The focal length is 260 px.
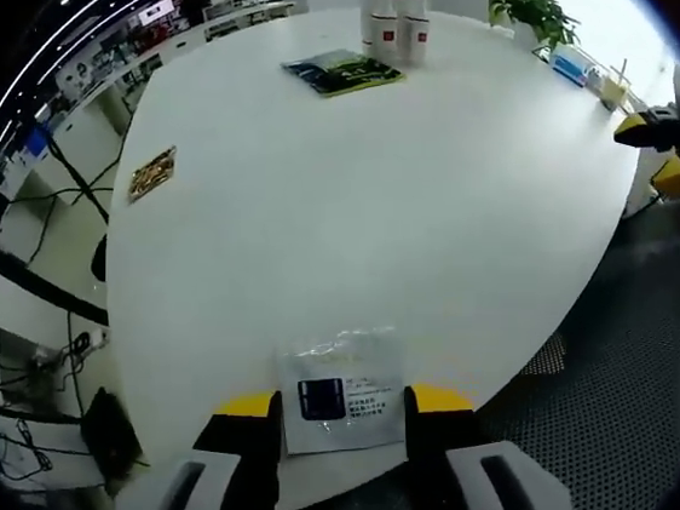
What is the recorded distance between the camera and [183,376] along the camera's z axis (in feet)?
0.364

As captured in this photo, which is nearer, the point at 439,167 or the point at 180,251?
the point at 180,251

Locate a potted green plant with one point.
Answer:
[532, 13]

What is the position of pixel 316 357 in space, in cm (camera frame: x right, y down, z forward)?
(-1.1, 4.7, 11.0)

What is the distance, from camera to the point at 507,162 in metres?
0.179

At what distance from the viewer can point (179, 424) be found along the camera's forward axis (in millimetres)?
97

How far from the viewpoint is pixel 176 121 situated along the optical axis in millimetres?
245

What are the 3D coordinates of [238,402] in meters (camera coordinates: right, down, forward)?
(-0.040, 0.058, 0.083)

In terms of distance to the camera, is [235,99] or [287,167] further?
[235,99]

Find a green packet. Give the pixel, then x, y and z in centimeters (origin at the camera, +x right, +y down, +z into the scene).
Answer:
(344,73), at (0.6, -22.9, 26.2)

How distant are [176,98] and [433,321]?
18.15 inches

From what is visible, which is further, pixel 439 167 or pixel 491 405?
pixel 439 167

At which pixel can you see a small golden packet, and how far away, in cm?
(153, 173), 19.8 cm

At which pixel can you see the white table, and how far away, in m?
(424,222), 0.150 m

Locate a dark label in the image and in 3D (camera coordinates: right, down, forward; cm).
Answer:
(340,394), at (0.0, 6.1, 10.0)

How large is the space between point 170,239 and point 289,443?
15.4 centimetres

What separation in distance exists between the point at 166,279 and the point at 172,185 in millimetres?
93

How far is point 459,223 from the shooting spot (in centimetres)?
14.9

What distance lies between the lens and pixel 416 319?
0.123 metres

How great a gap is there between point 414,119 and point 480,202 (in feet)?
0.346

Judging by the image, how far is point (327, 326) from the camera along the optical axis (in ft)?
0.404

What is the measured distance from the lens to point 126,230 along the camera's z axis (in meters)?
0.164
